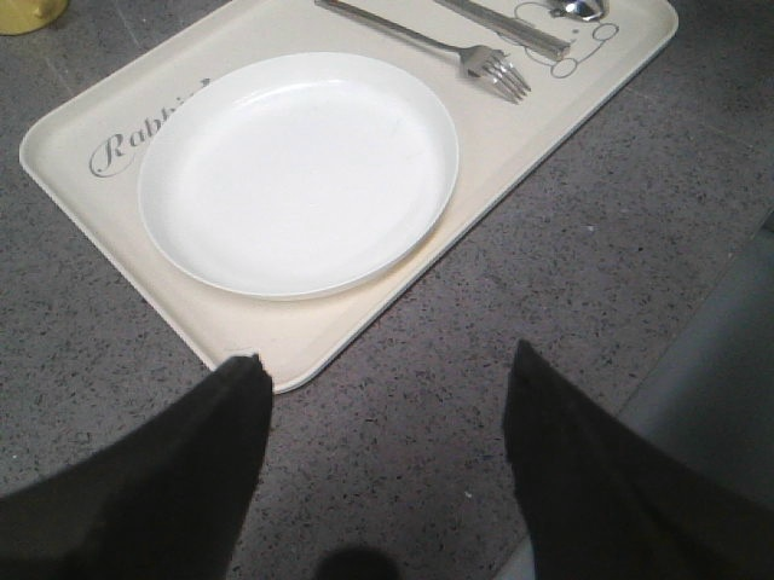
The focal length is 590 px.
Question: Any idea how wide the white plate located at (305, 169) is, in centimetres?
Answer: around 18.1 centimetres

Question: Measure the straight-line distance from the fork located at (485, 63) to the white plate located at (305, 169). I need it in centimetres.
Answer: around 13.8 centimetres

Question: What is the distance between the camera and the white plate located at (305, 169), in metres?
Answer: around 0.360 metres

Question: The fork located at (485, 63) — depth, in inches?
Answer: around 15.2 inches

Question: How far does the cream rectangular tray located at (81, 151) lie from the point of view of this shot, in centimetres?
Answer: around 38.7 centimetres

